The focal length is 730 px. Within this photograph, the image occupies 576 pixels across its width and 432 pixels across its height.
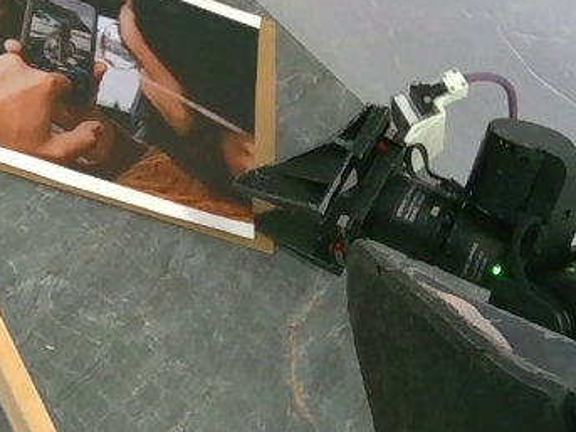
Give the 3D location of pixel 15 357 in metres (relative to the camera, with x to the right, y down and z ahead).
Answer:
(-0.182, 0.095, 0.467)

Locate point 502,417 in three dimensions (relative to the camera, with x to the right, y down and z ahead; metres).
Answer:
(0.024, 0.023, 0.093)

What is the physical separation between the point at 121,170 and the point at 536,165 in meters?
0.316

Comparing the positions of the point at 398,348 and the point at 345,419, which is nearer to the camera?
the point at 398,348

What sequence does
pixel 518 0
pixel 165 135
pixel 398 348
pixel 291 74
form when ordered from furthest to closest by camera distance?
pixel 291 74 > pixel 518 0 > pixel 165 135 > pixel 398 348

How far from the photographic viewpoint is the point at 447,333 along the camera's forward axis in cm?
10.6

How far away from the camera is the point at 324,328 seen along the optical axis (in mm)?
638

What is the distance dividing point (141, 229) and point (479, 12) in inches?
15.95

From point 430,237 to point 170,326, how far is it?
0.204 meters

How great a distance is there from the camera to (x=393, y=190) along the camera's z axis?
1.847ft

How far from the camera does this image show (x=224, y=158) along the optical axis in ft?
2.216

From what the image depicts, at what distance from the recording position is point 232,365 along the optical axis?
57.3 centimetres

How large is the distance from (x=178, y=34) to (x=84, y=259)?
0.292 metres

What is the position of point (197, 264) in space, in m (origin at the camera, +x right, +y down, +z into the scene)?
(-0.077, 0.040, 0.603)

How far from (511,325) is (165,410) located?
1.478ft

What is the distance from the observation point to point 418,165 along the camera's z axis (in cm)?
60.3

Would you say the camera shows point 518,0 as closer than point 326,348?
No

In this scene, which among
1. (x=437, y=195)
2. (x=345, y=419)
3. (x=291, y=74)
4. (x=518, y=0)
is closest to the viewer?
(x=437, y=195)

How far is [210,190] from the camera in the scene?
64.8 centimetres

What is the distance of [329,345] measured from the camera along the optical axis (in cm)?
63.0

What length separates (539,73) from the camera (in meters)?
0.754

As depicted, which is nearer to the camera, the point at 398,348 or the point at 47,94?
the point at 398,348

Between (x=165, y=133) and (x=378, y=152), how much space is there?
0.656 ft
